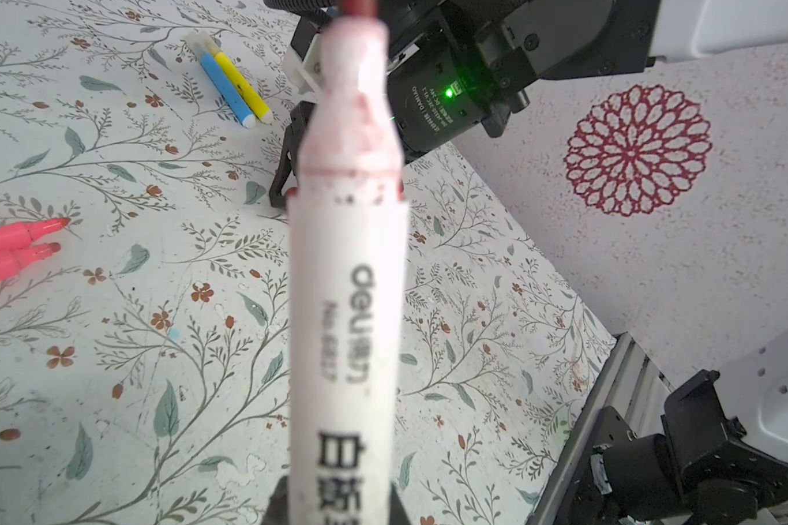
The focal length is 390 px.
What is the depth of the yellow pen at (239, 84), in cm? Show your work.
True size ≈ 12.3 cm
Edge pixels: (203, 39), (270, 122)
Size in pixels = √((270 − 203)² + (122 − 39)²) = 107 px
Depth = focal length × true size ÷ size in pixels = 390 × 12.3 ÷ 107 = 44.8 cm
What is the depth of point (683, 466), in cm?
30.5
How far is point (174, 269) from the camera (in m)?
0.29
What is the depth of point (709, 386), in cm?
31.0
